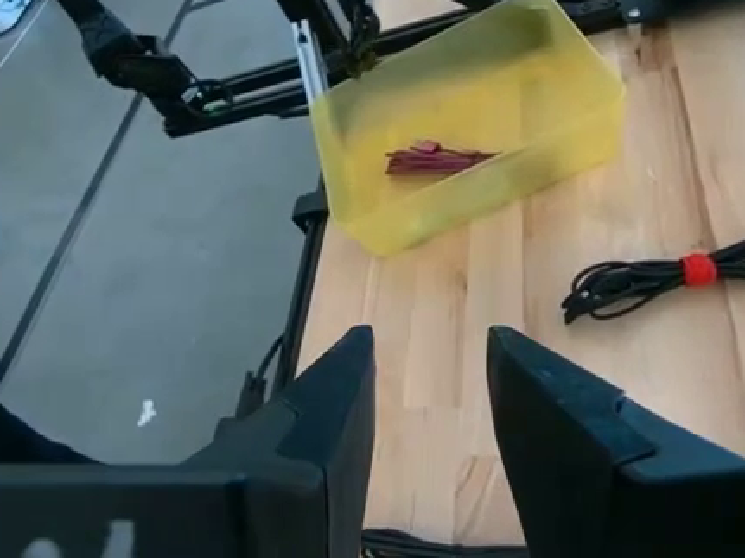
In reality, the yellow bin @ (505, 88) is 25.8 cm wide.
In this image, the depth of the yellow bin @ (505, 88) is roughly 56.8 cm.
